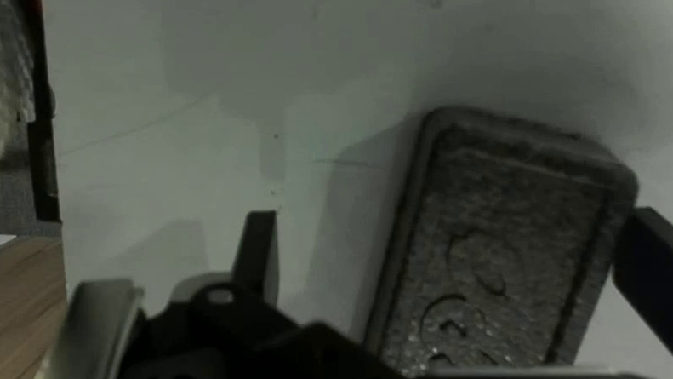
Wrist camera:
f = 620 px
how about the spot at (407, 349), is it farther than 0.3 m from the camera
Answer: no
Find the distance between the spot at (306, 142) and the camera.
Answer: roughly 0.187 m
Which is the more faraway one, the spot at (531, 272) or the spot at (45, 101)?
Answer: the spot at (45, 101)
How much is the distance from the flat white board @ (134, 72) to the rough dark-grey rectangular block @ (499, 226)?
Answer: roughly 0.117 m
From this vantage point, how far off is the flat white board @ (134, 72)?
Answer: roughly 0.189 m
At what distance from the camera does the rough dark-grey rectangular block @ (499, 226) appear?
Answer: roughly 0.168 m
